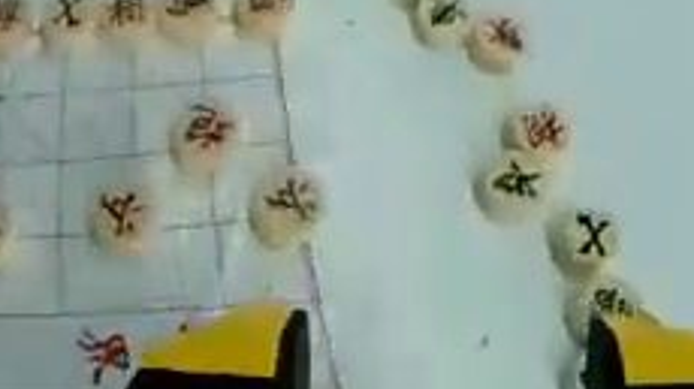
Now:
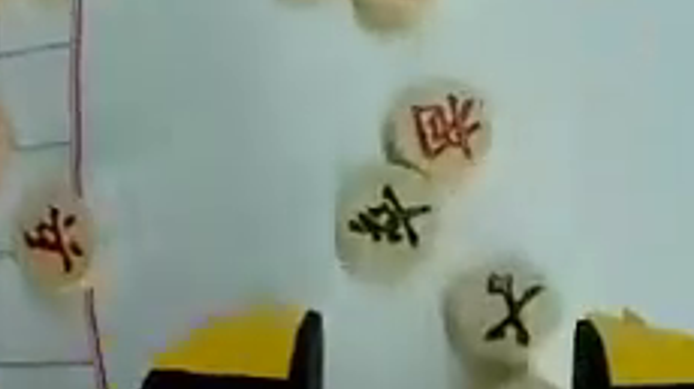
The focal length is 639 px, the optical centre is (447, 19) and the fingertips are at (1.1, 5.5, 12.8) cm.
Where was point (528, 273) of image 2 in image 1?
[602, 214]
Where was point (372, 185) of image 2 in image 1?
[500, 163]
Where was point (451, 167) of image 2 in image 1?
[548, 152]
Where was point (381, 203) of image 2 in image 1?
[510, 171]
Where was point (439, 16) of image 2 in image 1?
[530, 65]
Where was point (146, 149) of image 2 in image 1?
[342, 144]
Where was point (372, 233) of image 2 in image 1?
[506, 189]
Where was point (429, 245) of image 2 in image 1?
[542, 196]
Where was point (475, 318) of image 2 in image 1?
[572, 238]
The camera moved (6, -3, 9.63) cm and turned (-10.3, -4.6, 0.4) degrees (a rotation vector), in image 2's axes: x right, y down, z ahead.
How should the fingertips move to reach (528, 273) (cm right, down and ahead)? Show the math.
Same point in image 1: (602, 214)
Lens distortion: noticeable, but triangulation still works here
Without the rotation = (602, 214) rotated by (10.3, 4.6, -0.4) degrees = (652, 95)
Parallax in y = 95 - 273 = -178 px
Pixels from centre = 95 - 19 = 76 px
Depth = (focal length * move down - pixels from centre * move ahead) / parallax = (639 * (-3) - 76 * 9.63) / (-178) = (-1917 - 731.88) / (-178) = -2648.88 / (-178) = 14.9 cm
Right of the camera ~ 2.0 cm
Down from the camera ~ 6.3 cm
From the fingertips = (right, down, depth) - fingertips = (2.0, 6.3, 14.9) - (1.1, 5.5, 12.8) = (0.9, 0.8, 2.1) cm
Would the fingertips close on that exact spot? no
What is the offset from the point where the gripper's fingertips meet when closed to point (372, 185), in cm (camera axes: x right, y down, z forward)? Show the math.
Same point in image 1: (500, 163)
Lens distortion: small
Without the rotation = (500, 163) rotated by (10.3, 4.6, -0.4) degrees = (551, 46)
Parallax in x = 551 - 372 = 179 px
Pixels from centre = 551 - 447 = 104 px
Depth = (focal length * move right - pixels from centre * move ahead) / parallax = (639 * 6 - 104 * 9.63) / 179 = (3834 - 1001.52) / 179 = 2832.48 / 179 = 15.8 cm
Right of the camera = (x - centre x) * depth / focal length = (372 - 447) * 15.8 / 639 = -1.9 cm
Down from the camera = (y - centre y) * depth / focal length = (185 - 19) * 15.8 / 639 = 4.1 cm
From the fingertips = (right, down, depth) - fingertips = (-1.9, 4.1, 15.8) - (1.1, 5.5, 12.8) = (-3.0, -1.4, 3.0) cm
Would the fingertips close on that exact spot? no
